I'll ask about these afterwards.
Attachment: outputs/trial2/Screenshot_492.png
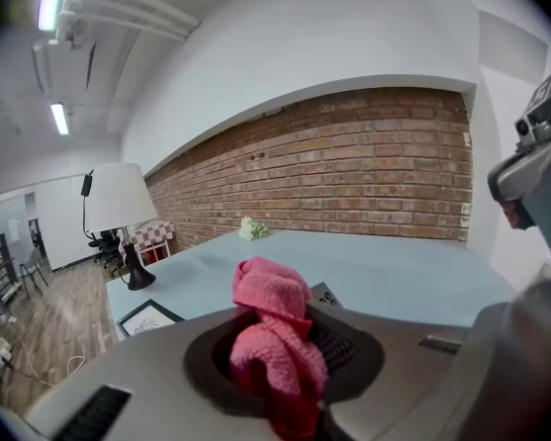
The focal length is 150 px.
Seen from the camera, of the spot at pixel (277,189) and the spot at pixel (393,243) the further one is the spot at pixel (277,189).
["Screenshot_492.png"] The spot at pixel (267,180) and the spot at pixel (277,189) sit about 3 inches from each other.
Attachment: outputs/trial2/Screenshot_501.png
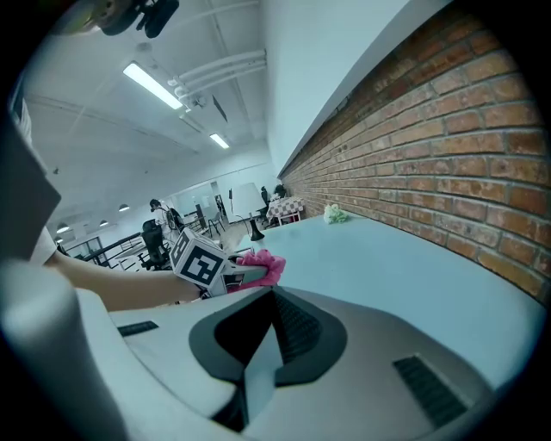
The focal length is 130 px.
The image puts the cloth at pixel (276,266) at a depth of 11 inches.
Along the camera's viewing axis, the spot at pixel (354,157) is 25 inches out.
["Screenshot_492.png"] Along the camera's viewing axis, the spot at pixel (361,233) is 25 inches out.
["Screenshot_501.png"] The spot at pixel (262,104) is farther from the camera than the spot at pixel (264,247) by 65 inches.
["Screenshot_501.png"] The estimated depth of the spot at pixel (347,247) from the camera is 19 inches.
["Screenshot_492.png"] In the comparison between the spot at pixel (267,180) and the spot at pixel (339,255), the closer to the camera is the spot at pixel (339,255).
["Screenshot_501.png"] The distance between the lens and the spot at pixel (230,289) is 9 inches.
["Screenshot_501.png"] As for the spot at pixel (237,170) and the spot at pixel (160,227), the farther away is the spot at pixel (237,170).
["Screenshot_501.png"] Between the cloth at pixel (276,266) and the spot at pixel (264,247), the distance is 17 inches.
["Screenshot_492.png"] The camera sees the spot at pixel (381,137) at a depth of 20 inches.
